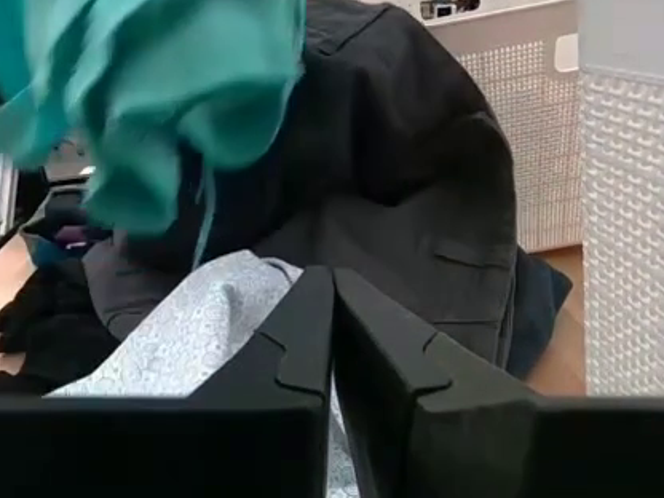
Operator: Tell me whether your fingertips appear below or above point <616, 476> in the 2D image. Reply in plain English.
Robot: The fingertips appear above point <616, 476> in the 2D image.
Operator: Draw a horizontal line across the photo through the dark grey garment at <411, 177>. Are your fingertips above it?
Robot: No.
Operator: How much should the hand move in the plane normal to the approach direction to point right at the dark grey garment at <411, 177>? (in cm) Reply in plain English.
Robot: Move the gripper 8.1 cm to the right and 4.9 cm down.
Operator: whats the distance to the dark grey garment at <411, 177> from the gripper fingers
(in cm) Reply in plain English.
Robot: That's about 27.4 cm.
